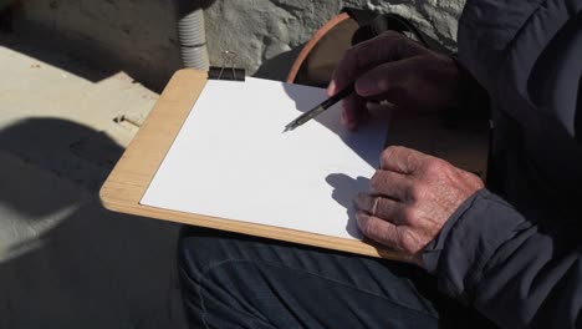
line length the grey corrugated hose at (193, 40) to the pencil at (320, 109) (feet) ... 2
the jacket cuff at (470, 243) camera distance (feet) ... 4
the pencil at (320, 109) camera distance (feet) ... 4
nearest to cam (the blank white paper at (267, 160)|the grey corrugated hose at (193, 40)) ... blank white paper
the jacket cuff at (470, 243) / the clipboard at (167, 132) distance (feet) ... 1
